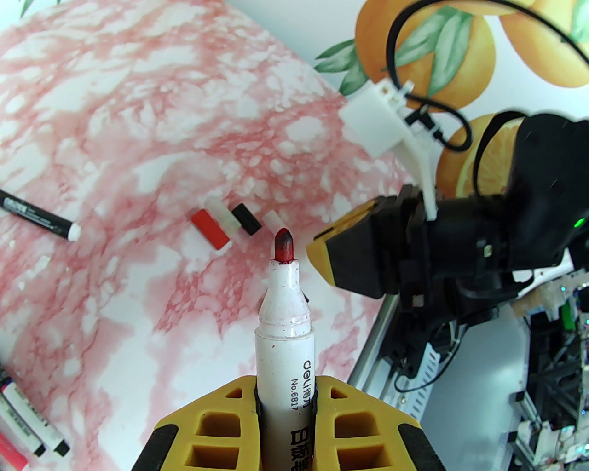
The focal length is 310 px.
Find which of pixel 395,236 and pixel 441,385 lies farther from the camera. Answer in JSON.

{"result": "pixel 441,385"}

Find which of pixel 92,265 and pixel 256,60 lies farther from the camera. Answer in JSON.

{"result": "pixel 256,60"}

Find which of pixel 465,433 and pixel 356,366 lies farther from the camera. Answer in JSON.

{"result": "pixel 465,433"}

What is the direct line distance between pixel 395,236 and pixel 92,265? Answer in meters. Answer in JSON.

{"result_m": 0.228}

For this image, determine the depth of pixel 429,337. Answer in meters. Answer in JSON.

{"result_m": 0.377}

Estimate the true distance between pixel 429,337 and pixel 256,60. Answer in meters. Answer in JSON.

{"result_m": 0.496}

